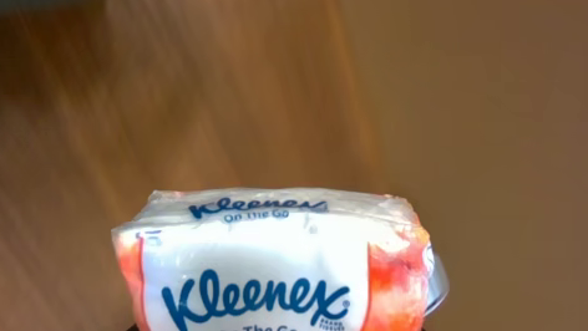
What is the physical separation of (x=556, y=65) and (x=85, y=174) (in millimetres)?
471

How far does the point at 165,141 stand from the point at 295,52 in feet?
0.706

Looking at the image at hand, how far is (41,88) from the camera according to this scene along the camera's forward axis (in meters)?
0.354

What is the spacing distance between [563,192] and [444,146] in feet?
0.482

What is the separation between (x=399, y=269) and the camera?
2.44 inches

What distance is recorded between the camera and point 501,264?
55.3 centimetres

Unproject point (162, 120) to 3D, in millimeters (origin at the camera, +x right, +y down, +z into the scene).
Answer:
(-138, -47, 423)

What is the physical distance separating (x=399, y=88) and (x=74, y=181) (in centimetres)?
41.6

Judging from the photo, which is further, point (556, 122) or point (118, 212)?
point (556, 122)

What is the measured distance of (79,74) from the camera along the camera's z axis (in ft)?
1.224

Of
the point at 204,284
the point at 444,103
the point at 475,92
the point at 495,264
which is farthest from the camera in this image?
the point at 495,264

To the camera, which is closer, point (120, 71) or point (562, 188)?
point (120, 71)

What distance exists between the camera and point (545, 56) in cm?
41.6

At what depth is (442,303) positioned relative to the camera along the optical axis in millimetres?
667

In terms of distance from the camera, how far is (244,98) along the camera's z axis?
48.7 centimetres

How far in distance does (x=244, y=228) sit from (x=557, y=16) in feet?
1.469

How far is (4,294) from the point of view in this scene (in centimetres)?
33.0

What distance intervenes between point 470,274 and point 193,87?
474 millimetres

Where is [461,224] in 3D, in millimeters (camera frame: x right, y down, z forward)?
(238, 85, 577)

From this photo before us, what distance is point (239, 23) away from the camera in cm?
48.4

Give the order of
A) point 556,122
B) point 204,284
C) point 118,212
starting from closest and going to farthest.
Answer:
1. point 204,284
2. point 118,212
3. point 556,122

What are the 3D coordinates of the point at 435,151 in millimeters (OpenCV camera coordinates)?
(193, -19, 559)

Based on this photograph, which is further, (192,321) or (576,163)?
(576,163)
